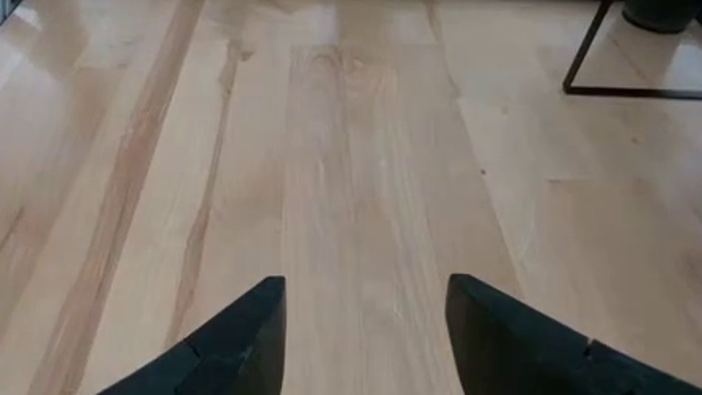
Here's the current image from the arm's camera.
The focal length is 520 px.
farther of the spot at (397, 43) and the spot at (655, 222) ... spot at (397, 43)
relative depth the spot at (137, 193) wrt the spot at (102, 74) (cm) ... -9.3
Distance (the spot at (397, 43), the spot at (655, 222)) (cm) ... 27.1
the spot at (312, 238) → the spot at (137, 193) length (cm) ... 12.1
